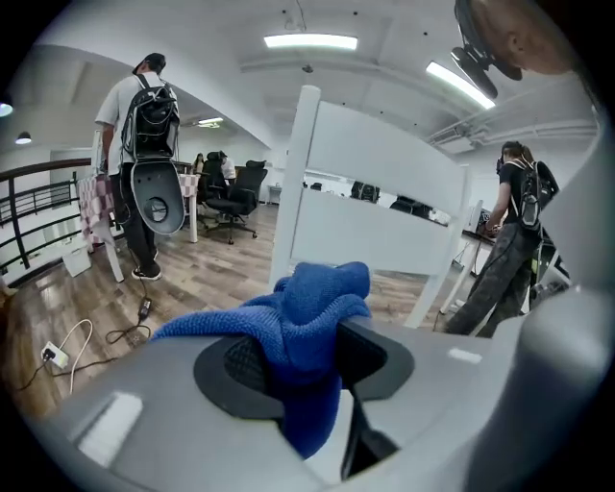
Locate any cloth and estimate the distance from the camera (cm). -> 312,331, 7.3 cm
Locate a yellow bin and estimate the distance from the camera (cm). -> No yellow bin in view, so I can't say.
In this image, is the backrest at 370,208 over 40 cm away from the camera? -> no
